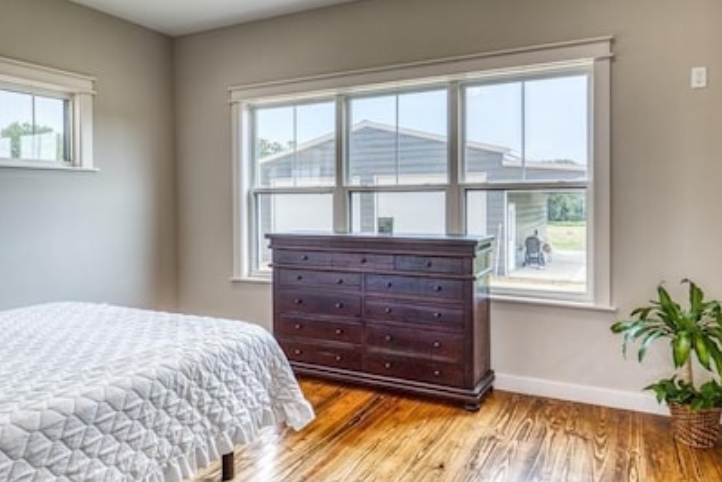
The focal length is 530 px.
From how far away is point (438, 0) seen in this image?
354 cm

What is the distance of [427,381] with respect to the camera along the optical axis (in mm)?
3335

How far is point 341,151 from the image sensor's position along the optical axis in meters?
4.07

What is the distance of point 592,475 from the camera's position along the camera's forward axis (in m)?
2.48

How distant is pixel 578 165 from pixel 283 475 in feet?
8.01

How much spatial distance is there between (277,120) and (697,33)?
295 centimetres

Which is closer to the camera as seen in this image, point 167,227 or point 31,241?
point 31,241

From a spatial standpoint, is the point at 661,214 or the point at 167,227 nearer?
the point at 661,214

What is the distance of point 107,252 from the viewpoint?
13.6 feet

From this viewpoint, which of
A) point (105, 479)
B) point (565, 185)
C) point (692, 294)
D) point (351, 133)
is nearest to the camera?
point (105, 479)

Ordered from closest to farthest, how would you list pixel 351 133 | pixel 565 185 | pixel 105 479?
1. pixel 105 479
2. pixel 565 185
3. pixel 351 133

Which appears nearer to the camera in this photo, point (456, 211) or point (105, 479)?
point (105, 479)

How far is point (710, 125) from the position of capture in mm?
2913

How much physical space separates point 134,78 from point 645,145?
3.83 m

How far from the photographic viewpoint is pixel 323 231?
421 centimetres

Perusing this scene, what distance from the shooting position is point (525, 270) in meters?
3.54

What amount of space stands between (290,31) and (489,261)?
2360 mm

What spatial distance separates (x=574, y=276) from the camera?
3378 mm

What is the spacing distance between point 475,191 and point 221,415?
2.26 m

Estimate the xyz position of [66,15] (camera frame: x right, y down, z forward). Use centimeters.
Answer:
(-215, -164, 370)

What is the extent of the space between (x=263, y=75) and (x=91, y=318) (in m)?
2.44

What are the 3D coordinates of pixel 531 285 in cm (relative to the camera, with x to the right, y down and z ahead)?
(111, 28, 352)

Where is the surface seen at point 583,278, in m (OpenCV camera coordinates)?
(1.38, 0.22, 3.35)
